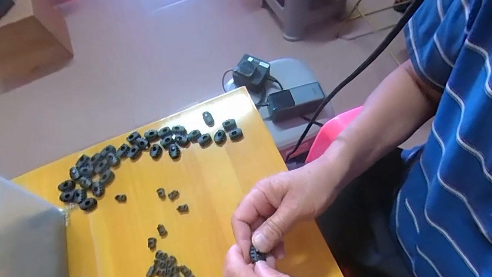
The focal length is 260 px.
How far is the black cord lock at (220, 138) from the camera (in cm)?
41.6
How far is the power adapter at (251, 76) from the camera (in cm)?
67.7
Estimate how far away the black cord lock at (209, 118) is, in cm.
43.5
